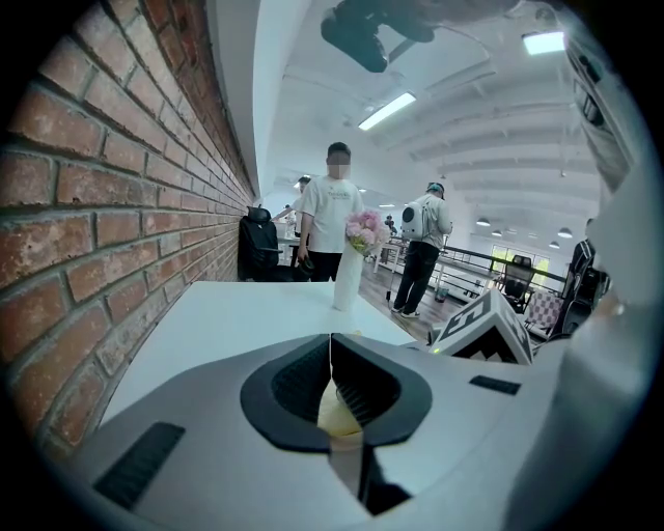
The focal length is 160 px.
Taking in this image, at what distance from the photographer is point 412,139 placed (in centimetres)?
271.2

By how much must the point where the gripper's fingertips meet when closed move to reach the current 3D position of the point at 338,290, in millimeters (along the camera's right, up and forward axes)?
(13, -27, 332)

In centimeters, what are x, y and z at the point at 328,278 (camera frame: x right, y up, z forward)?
(-2.5, -12.9, 127.2)

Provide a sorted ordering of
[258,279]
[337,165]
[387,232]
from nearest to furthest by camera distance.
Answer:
[387,232] < [337,165] < [258,279]

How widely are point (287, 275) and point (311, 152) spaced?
260.9 centimetres

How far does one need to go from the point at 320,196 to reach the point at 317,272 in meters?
0.572

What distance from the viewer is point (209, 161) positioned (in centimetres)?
44.0

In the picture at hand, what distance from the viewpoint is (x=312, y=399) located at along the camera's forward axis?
0.261 ft

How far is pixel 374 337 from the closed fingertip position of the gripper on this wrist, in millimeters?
279

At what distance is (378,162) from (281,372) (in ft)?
13.787

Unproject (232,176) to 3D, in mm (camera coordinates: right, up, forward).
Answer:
(-647, 567, 849)

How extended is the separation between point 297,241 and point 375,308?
62.99 inches

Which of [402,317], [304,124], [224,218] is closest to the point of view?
[224,218]

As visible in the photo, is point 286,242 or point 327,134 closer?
point 286,242

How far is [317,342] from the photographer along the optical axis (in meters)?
0.093

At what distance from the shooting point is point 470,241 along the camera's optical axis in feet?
13.930

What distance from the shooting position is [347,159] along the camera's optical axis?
1027mm

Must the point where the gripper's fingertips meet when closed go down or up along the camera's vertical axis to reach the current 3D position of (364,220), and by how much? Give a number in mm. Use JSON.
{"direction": "up", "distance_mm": 166}

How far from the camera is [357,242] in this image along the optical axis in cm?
39.4

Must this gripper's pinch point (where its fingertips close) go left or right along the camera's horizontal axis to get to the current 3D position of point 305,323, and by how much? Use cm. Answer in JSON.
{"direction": "left", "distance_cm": 7.1}

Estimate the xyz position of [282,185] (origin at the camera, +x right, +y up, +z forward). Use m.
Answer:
(-1.116, 1.788, 3.277)

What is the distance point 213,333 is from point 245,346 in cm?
8.2

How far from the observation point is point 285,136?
2398 mm

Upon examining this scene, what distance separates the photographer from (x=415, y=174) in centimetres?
365.5

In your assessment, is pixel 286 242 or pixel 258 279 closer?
pixel 258 279

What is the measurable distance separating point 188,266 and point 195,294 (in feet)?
0.327
